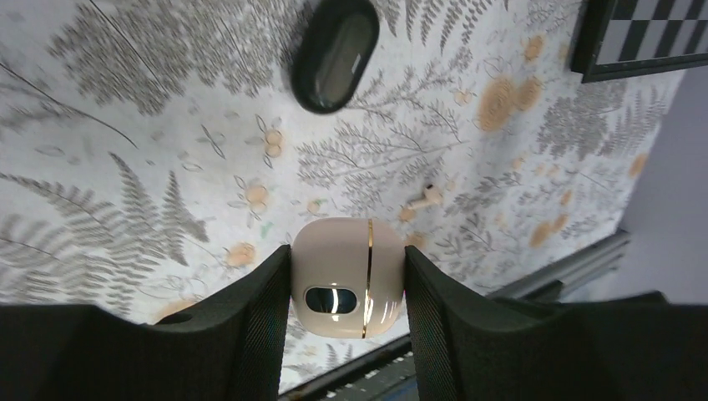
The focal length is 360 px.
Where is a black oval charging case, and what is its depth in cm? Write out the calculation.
Position in the image: (332, 56)
Edge pixels: (303, 39), (364, 67)
Apparent size = √((364 − 303)² + (67 − 39)²) = 67 px
Actual size ≈ 3.6 cm
Depth = focal length × actual size ÷ apparent size = 360 × 3.6 ÷ 67 = 19.3 cm
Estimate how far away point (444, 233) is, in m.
0.342
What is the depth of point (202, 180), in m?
0.201
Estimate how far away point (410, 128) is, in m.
0.265
